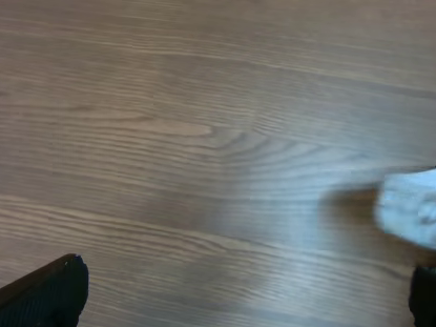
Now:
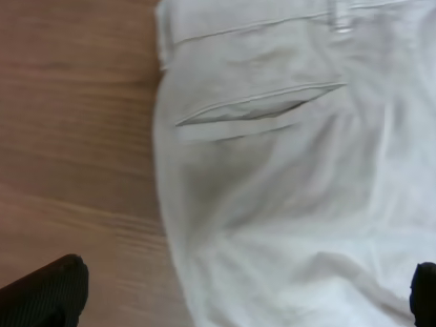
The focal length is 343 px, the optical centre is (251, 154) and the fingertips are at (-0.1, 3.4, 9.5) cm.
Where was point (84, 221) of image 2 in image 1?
[86, 225]
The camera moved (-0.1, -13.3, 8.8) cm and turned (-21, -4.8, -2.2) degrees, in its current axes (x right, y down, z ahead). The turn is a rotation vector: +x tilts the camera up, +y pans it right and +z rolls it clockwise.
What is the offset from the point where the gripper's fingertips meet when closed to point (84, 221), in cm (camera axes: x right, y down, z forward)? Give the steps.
Match in image 1: (86, 225)
Lens distortion: small
With the camera's turn undone = (86, 225) rotated by (21, 4.8, 2.2) degrees = (121, 92)
Shift in y = 92 − 221 = -129 px
Pixels from centre = 92 − 154 = -62 px
Depth = (focal length × move down − pixels from centre × move ahead) ÷ shift = (343 × (-13.3) − (-62) × 8.8) ÷ (-129) = (-4561.9 − (-545.6)) ÷ (-129) = -4016.3 ÷ (-129) = 31.1 cm
Right of the camera ≈ -15.3 cm
Down from the camera ≈ 6.1 cm
Offset = (right, down, depth) − fingertips = (-15.3, 6.1, 31.1) − (-0.1, 3.4, 9.5) = (-15.2, 2.7, 21.6) cm
Would the fingertips close on that exact spot? no
